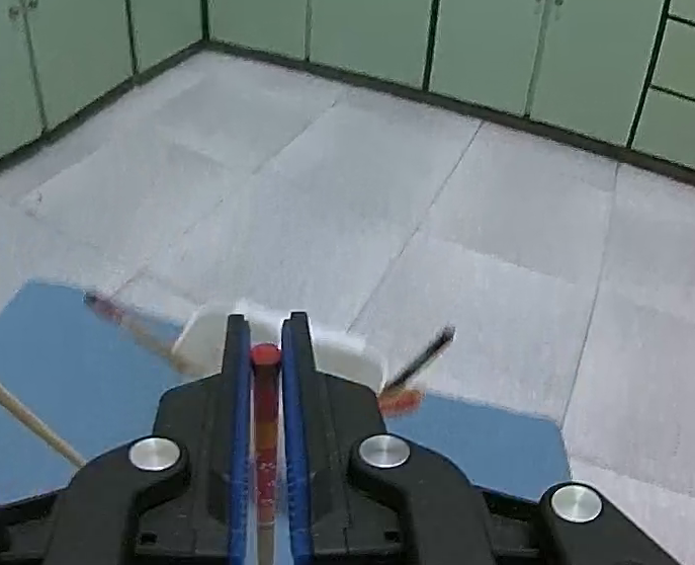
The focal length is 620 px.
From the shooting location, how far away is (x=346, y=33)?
209.9cm

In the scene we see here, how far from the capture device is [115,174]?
1692 mm

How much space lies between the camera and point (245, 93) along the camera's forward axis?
2.121m

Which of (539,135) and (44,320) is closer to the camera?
(44,320)

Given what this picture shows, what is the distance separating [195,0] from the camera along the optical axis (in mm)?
2199

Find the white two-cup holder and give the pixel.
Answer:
[204, 339]

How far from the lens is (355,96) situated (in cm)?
215.3

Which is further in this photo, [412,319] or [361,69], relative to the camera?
[361,69]

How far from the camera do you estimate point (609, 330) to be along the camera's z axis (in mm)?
1383

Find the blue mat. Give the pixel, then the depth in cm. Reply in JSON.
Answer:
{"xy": [83, 375], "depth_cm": 56.7}

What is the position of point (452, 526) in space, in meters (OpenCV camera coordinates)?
(0.013, 0.030, 0.071)

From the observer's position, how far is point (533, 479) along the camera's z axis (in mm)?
532

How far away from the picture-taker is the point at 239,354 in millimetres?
111

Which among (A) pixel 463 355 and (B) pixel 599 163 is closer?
(A) pixel 463 355

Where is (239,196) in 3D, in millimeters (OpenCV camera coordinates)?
(-294, -231, 1664)

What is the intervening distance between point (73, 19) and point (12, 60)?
0.264m

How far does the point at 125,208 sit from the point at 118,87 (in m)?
0.699

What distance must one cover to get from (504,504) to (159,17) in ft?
7.580

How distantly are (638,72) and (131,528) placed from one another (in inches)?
79.97
